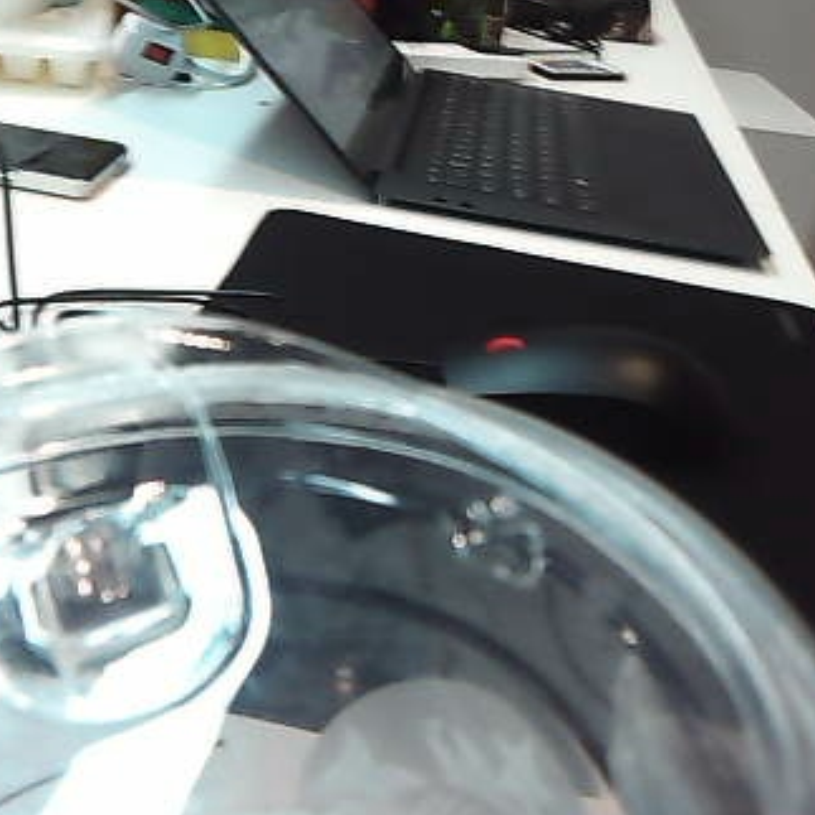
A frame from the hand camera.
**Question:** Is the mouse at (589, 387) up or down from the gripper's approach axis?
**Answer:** down

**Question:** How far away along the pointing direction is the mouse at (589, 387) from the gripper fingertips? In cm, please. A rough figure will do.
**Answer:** 28 cm

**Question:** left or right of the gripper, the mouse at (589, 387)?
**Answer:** right

